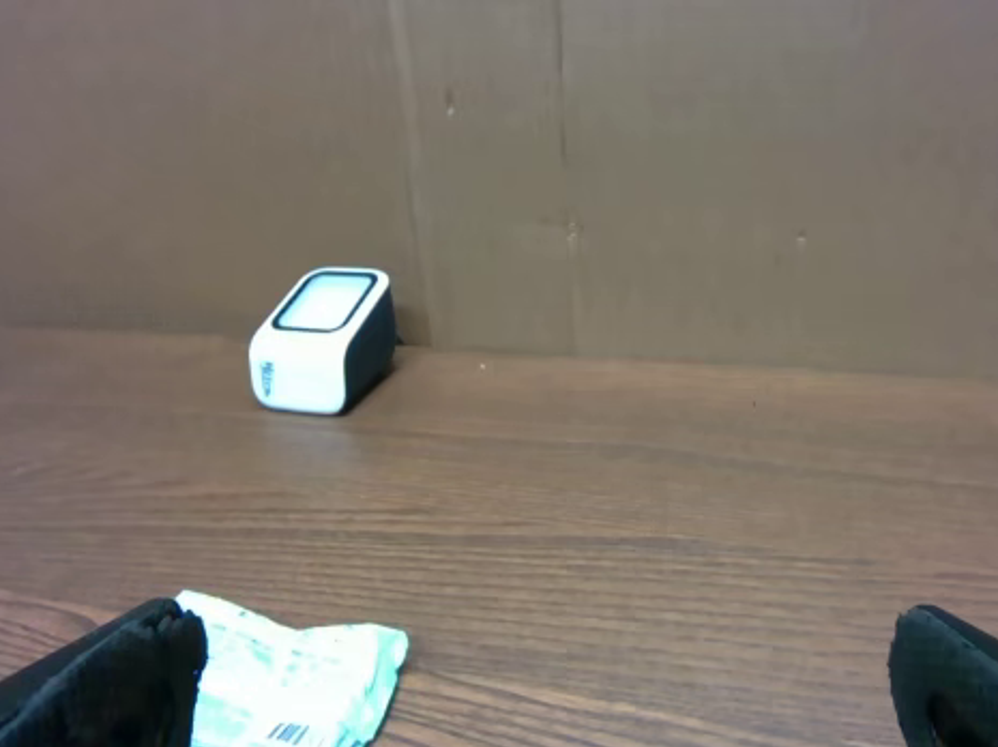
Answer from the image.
<question>Relative to where the hand is now, is the barcode at (x=288, y=733) left or right?</question>
<answer>Left</answer>
<question>What is the depth gap between the gripper fingertips and the barcode at (x=288, y=733), along the approach direction only, in centimeters?</question>
<answer>12.2 cm</answer>
